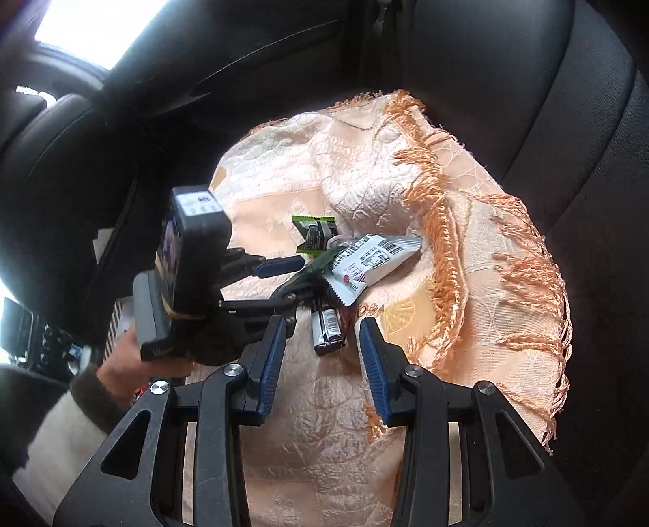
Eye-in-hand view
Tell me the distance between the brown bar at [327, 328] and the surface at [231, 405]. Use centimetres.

15.1 cm

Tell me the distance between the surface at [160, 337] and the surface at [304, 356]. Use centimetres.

13.2 cm

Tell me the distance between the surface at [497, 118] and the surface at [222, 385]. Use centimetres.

26.1 cm

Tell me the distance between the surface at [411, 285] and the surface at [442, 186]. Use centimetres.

7.7 cm

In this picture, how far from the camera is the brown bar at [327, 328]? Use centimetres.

21.2 cm

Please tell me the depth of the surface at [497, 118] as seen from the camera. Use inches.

5.9 in

